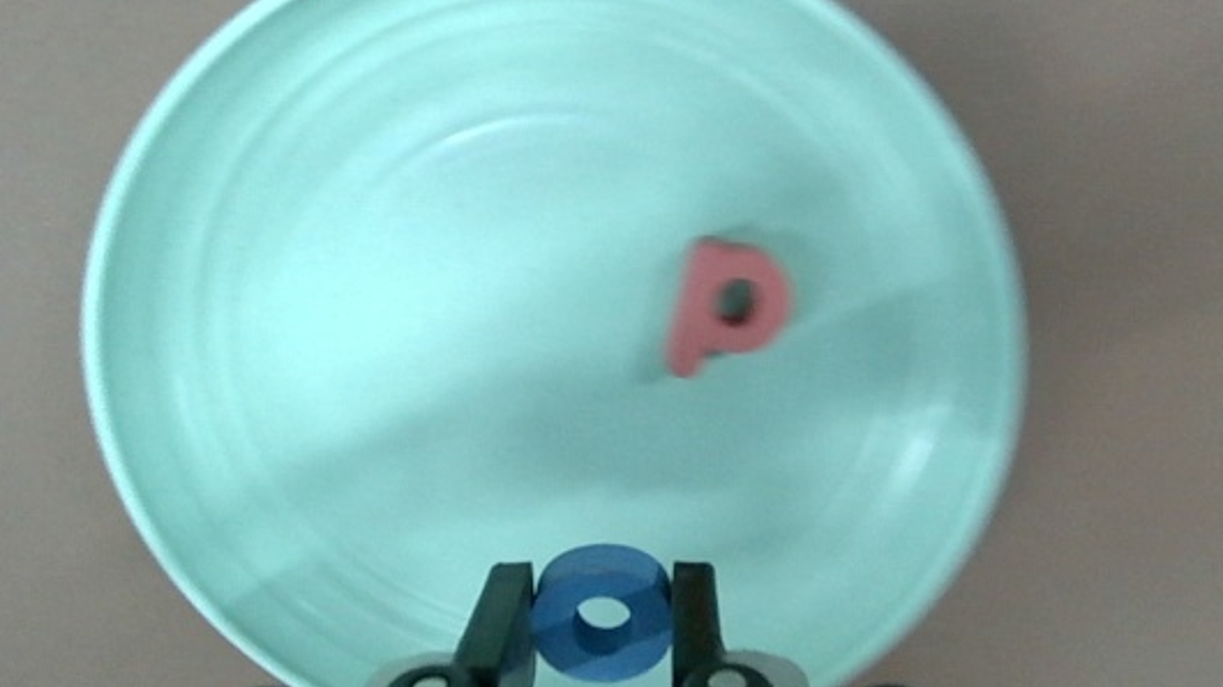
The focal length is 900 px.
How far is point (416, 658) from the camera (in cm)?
21.3
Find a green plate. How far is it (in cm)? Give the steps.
Location: (282, 245)
Opposite edges: (83, 319), (1020, 296)
Size in pixels = √((1020 − 83)² + (319 − 296)²) = 937 px
True size ≈ 19.2 cm
Distance = focal length × true size ÷ size in pixels = 900 × 19.2 ÷ 937 = 18.4 cm
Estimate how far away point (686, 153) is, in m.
0.193
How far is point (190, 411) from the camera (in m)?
0.198
